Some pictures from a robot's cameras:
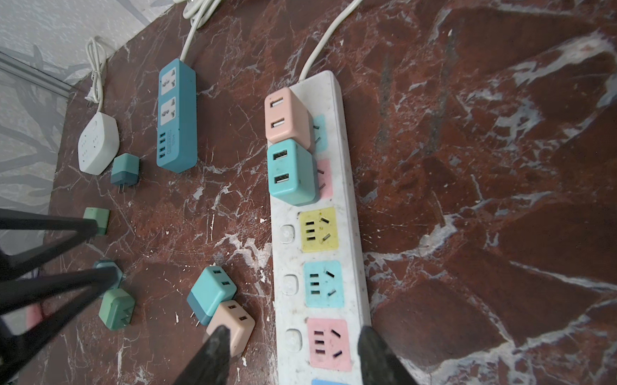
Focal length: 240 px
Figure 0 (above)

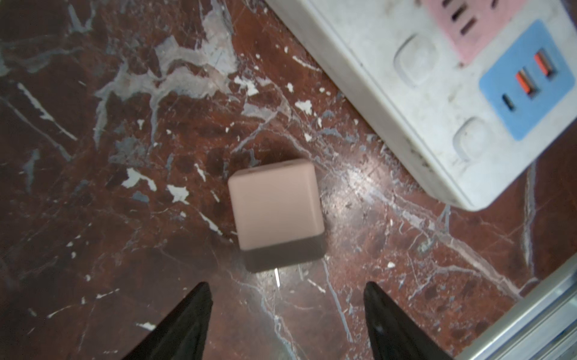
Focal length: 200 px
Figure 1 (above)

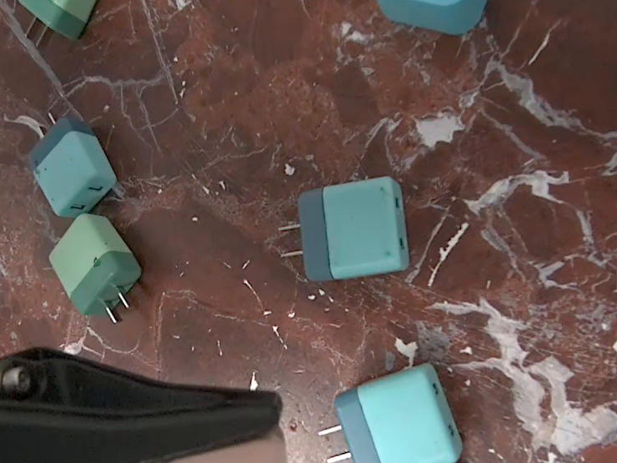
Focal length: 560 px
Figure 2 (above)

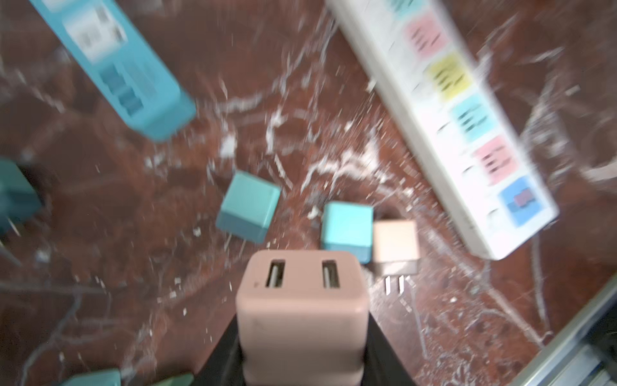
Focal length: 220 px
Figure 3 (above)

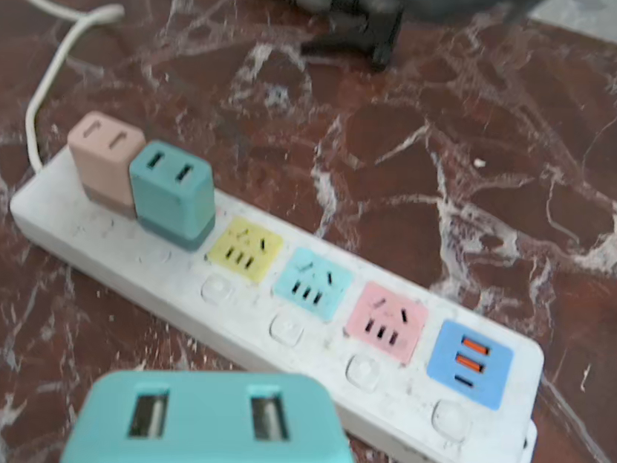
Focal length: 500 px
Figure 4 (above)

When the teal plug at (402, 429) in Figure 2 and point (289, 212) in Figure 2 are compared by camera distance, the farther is point (289, 212) in Figure 2.
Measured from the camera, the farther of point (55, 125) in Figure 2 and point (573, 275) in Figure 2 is point (55, 125) in Figure 2.
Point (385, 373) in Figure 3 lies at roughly 2.4 in from the camera.
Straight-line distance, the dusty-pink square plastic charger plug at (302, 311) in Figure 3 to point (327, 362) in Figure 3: 0.7 in.
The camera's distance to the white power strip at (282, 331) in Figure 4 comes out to 10.1 in.
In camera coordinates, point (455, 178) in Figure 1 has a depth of 3.6 in.
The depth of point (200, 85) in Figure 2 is 13.2 in.
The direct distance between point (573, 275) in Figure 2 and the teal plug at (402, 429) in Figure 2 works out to 3.8 in.
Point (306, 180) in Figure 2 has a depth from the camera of 12.0 in.
